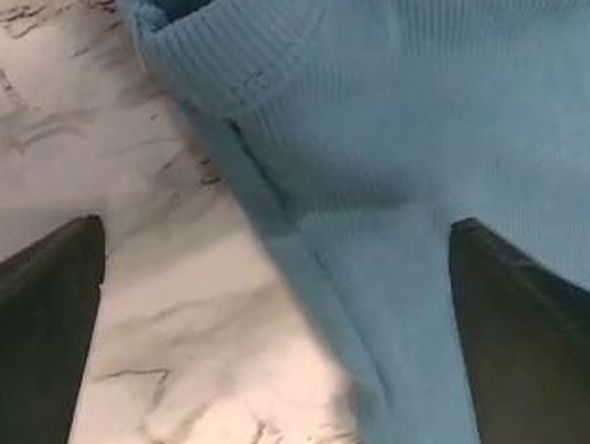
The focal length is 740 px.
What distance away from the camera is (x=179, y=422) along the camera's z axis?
0.190 meters

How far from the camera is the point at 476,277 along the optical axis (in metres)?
0.129

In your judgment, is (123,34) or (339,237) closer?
(123,34)

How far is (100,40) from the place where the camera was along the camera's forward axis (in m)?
0.133

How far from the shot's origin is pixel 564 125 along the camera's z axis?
18.2 cm

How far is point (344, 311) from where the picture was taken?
7.41 inches

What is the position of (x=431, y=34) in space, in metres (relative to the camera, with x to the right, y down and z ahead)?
(0.029, -0.040, 0.154)

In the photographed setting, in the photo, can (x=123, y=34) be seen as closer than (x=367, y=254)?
Yes

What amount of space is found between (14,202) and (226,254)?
0.155ft

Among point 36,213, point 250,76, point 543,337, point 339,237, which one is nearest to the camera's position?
point 543,337

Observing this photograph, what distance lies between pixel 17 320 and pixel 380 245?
96 millimetres

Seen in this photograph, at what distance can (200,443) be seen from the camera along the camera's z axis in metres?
0.197

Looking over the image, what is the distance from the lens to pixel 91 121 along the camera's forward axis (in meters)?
0.141

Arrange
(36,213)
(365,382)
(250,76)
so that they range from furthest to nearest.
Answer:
1. (365,382)
2. (36,213)
3. (250,76)

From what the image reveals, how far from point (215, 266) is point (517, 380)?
81 millimetres

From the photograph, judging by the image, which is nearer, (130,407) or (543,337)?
(543,337)

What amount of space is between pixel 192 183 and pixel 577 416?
0.094 meters

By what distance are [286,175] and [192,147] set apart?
0.022m

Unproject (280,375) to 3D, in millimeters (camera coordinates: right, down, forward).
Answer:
(-4, 39, 194)

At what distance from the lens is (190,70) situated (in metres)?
0.122

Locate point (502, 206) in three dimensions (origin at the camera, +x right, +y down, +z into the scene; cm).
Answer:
(5.3, -0.4, 18.9)

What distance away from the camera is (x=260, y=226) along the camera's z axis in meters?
0.165

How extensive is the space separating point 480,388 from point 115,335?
0.082m
